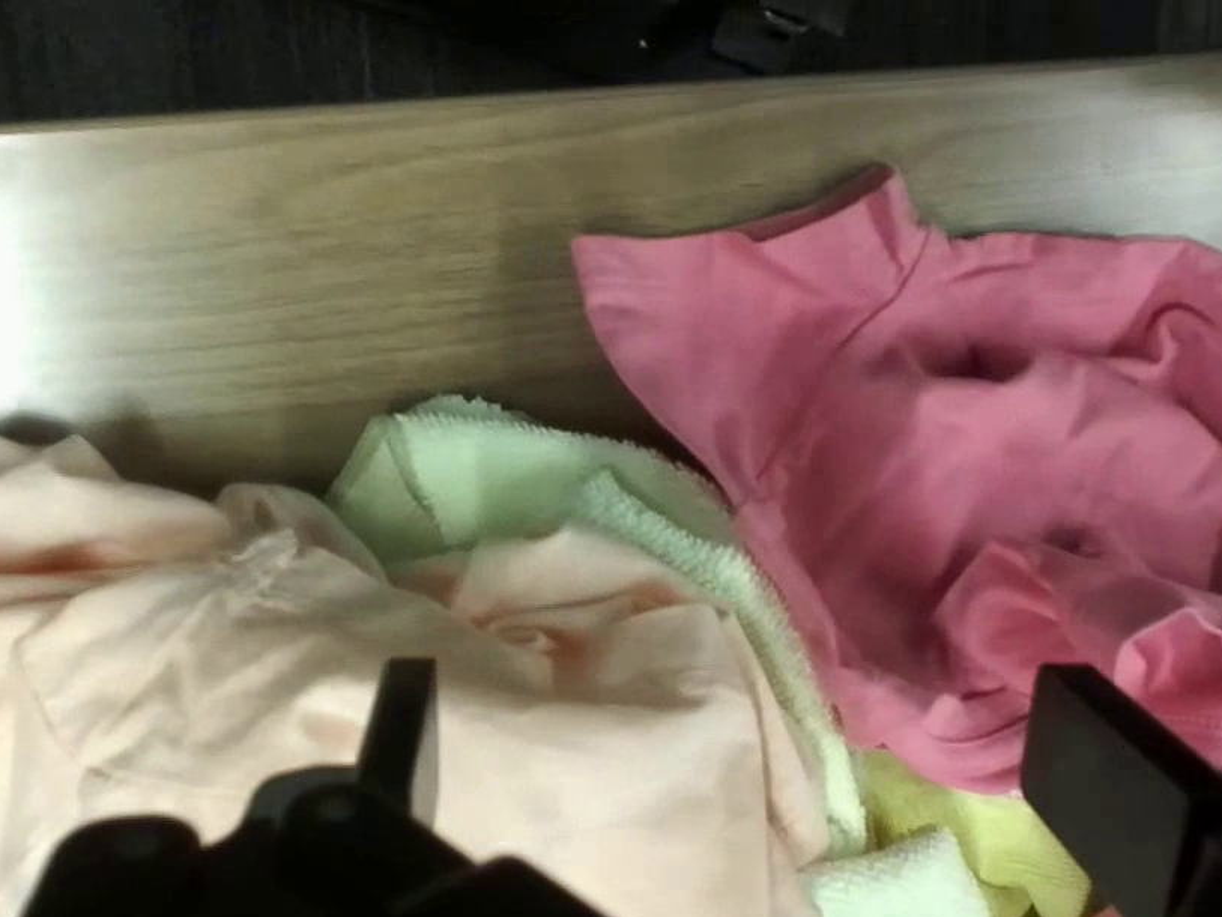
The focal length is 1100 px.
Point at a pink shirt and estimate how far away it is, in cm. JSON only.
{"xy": [1004, 466], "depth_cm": 28.5}
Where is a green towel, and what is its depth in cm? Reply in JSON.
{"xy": [492, 474], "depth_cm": 27.5}
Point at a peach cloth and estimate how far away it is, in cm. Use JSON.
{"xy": [191, 662], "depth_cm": 22.0}
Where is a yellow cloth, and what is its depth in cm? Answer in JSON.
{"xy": [1012, 842], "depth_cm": 31.9}
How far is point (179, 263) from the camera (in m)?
0.283
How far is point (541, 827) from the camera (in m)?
0.219
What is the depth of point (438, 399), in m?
0.297
